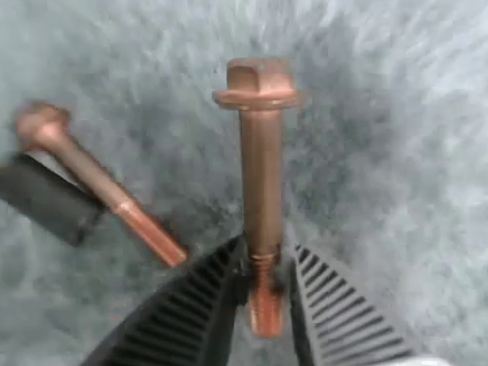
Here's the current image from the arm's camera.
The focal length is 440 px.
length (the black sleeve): 40 mm.
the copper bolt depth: 106 mm.
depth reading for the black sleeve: 161 mm.
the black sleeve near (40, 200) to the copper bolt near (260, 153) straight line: 101 mm.
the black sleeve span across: 19 mm.
